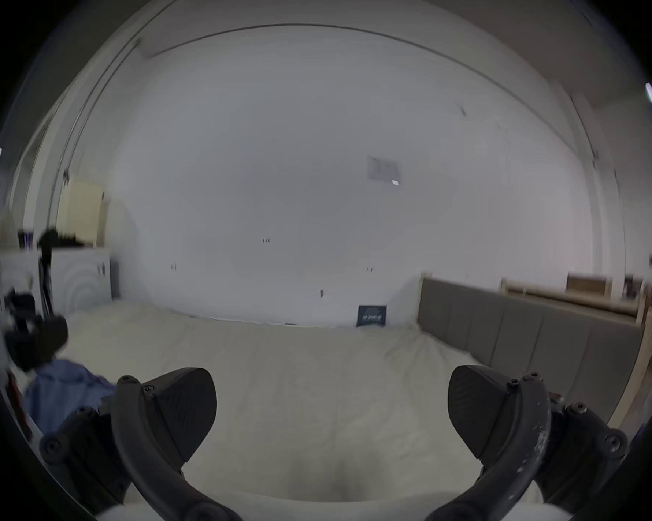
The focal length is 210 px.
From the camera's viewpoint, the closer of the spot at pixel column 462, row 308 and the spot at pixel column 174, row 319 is the spot at pixel column 462, row 308.
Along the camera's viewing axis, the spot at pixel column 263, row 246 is 1164 mm out.
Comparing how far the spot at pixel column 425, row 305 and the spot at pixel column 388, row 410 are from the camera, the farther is the spot at pixel column 425, row 305.
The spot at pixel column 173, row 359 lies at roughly 529 mm from the camera.
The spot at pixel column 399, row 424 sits 368 mm from the camera.
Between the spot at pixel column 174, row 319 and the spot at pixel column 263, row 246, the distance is 649 mm.
